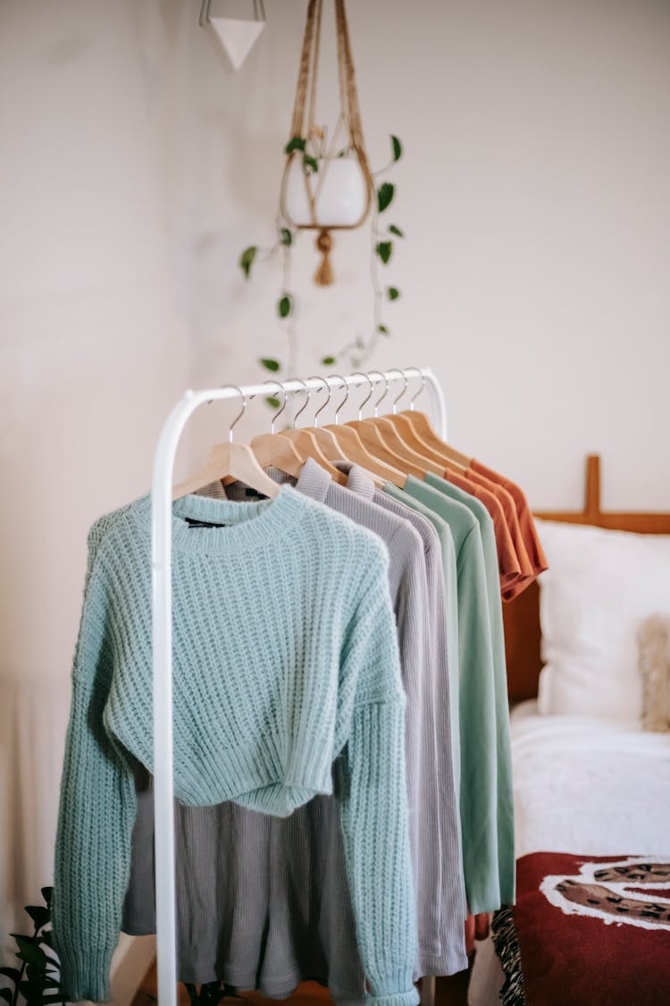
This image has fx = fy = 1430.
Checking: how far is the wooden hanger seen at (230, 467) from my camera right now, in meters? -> 2.128 meters
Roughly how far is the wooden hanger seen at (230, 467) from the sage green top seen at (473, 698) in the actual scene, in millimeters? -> 611 millimeters
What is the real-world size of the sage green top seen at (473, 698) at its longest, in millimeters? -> 686 millimeters
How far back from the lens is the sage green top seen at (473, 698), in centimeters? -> 240.9 centimeters
